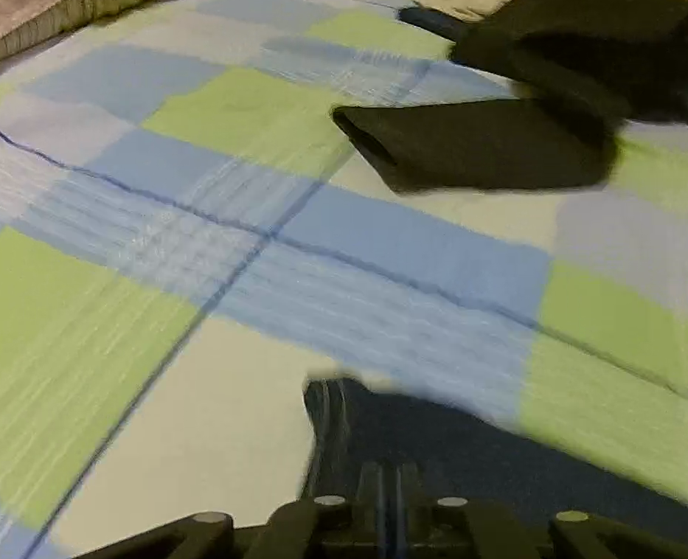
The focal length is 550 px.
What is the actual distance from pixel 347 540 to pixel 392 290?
0.142 metres

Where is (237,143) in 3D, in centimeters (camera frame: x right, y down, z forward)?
(-5.9, -7.6, 30.0)

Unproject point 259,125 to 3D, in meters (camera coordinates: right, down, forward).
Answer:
(-0.050, -0.091, 0.314)

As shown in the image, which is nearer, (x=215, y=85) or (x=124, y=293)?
(x=124, y=293)

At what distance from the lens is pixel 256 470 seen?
172mm

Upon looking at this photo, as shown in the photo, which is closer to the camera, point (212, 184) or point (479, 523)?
point (479, 523)

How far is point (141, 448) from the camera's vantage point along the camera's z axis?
17.5 centimetres

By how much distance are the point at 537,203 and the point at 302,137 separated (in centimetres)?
13.2

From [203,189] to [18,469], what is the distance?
6.22 inches

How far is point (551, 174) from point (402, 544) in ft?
0.825

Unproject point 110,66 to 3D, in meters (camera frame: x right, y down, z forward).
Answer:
(-0.172, -0.162, 0.366)

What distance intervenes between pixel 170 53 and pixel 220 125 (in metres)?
0.121

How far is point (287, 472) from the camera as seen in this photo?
0.565ft

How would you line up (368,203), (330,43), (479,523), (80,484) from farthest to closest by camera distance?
(330,43), (368,203), (80,484), (479,523)

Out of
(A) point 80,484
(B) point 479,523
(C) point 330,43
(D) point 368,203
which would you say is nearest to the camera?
(B) point 479,523

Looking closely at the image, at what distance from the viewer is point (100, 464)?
0.170m

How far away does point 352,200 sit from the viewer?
27.0cm

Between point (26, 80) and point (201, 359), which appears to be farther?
point (26, 80)

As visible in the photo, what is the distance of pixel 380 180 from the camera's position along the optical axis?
0.931 ft

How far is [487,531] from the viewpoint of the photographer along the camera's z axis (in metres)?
0.089

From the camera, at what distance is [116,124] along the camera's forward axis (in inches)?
12.29

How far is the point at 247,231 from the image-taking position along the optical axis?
0.250 meters

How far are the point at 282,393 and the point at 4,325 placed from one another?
12.8 centimetres
